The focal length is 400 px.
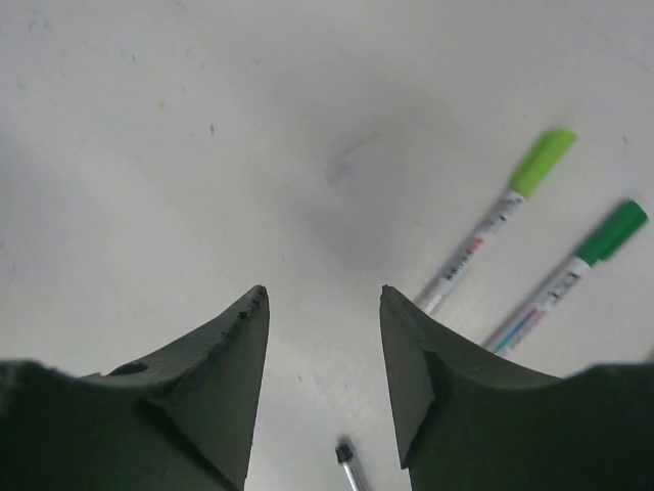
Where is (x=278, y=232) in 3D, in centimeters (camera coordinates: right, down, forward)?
(-3.0, -0.9, 24.2)

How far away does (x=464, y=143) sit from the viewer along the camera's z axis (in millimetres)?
226

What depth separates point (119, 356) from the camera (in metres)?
0.261

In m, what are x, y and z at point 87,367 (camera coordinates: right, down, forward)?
(-0.162, 0.080, 0.264)

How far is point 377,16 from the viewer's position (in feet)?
0.737

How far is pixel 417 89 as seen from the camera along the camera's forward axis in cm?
22.6

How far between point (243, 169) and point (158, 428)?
0.660 ft

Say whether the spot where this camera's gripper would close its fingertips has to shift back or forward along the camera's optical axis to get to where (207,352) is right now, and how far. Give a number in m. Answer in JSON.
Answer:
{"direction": "back", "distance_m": 0.064}

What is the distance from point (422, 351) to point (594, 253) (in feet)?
0.598

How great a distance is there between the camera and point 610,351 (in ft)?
0.751

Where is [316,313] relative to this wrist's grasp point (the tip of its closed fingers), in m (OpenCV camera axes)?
(-0.006, 0.022, 0.095)

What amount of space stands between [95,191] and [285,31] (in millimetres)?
155

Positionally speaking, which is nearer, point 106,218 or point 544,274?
point 544,274

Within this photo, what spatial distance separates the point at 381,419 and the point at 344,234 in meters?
0.117

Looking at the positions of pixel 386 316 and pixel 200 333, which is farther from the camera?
pixel 386 316

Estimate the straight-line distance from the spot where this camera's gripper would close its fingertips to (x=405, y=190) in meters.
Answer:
0.108

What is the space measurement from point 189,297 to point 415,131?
17.1cm

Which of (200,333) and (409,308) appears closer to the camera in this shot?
(200,333)

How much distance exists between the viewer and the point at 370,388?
9.66 inches

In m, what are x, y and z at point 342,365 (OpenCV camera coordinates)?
(0.009, 0.072, 0.246)

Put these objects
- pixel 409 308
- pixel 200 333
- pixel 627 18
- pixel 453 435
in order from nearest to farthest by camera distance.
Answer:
pixel 453 435
pixel 200 333
pixel 409 308
pixel 627 18

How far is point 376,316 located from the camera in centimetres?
24.1

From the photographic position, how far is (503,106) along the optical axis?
0.222 m

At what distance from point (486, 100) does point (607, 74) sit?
6.5 centimetres

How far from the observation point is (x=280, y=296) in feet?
0.806

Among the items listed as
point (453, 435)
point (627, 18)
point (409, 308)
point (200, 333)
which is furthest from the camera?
point (627, 18)

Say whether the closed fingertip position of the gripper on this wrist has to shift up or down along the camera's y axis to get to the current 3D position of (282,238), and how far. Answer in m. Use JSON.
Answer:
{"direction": "up", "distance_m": 0.023}
